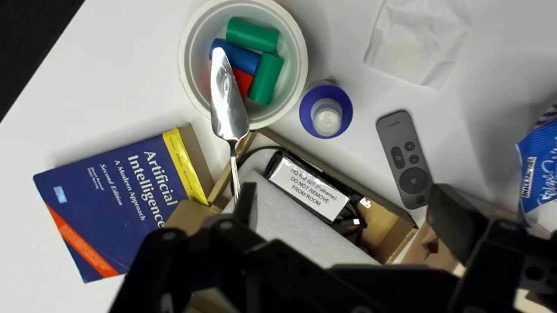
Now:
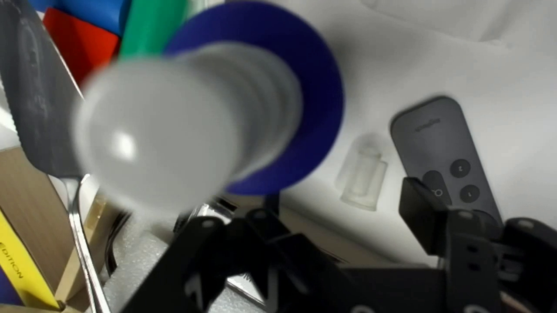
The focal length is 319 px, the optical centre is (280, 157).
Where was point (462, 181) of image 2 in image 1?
[410, 152]
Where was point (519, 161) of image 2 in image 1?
[439, 144]
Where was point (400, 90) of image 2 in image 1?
[381, 106]
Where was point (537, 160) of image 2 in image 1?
[448, 143]
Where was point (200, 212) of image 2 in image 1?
[281, 161]
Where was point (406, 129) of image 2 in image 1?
[383, 125]
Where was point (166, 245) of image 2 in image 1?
[262, 177]
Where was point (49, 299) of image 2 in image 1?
[204, 201]
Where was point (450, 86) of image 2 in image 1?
[406, 105]
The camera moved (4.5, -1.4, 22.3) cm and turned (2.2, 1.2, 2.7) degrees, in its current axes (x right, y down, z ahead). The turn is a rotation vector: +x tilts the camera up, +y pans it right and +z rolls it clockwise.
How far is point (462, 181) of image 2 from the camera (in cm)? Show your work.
In image 1: (410, 152)
Lens distortion: small
With the camera's turn undone = (410, 152) rotated by (-2.2, -1.2, -2.7) degrees = (402, 158)
Shift in x = 402 − 462 = -60 px
Pixels from centre = 402 − 280 = 122 px
Depth = (focal length × move right − pixels from centre × move ahead) ÷ shift = (319 × 4.5 − 122 × 22.3) ÷ (-60) = (1435.5 − 2720.6) ÷ (-60) = -1285.1 ÷ (-60) = 21.4 cm
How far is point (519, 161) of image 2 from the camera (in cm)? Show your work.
In image 1: (439, 144)
Lens distortion: small
With the camera's turn undone = (439, 144) rotated by (-2.2, -1.2, -2.7) degrees = (430, 149)
Shift in x = 430 − 519 = -89 px
Pixels from centre = 430 − 280 = 150 px
Depth = (focal length × move right − pixels from centre × move ahead) ÷ shift = (319 × 4.5 − 150 × 22.3) ÷ (-89) = (1435.5 − 3345) ÷ (-89) = -1909.5 ÷ (-89) = 21.5 cm
